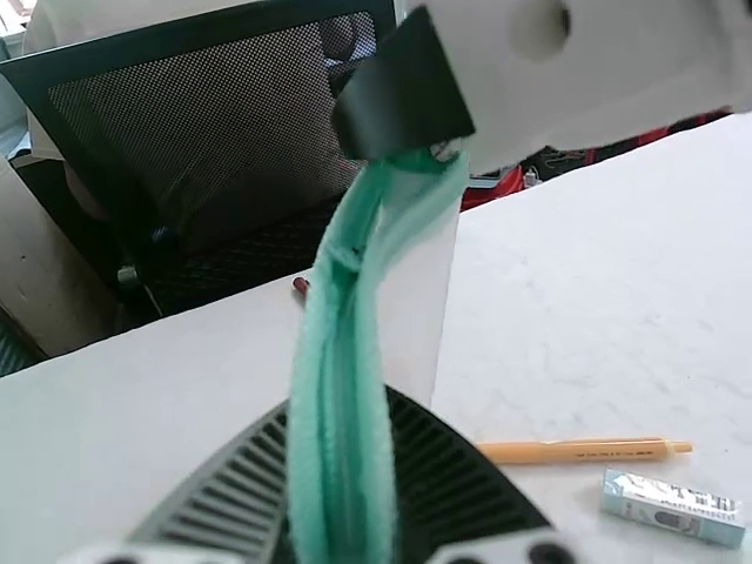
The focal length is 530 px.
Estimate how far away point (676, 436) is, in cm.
27.9
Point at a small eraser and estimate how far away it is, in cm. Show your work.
Pixel: (672, 507)
Opposite edges: (667, 529), (678, 487)
Apparent span = sqrt((678 - 667)**2 + (529 - 487)**2) = 43 px
True span ~ 1.9 cm
Distance from the camera = focal length * true span / apparent span = 530 * 1.9 / 43 = 23.4 cm
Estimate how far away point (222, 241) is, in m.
0.814
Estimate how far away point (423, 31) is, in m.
0.103
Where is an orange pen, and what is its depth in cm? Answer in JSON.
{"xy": [582, 447], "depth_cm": 28.2}
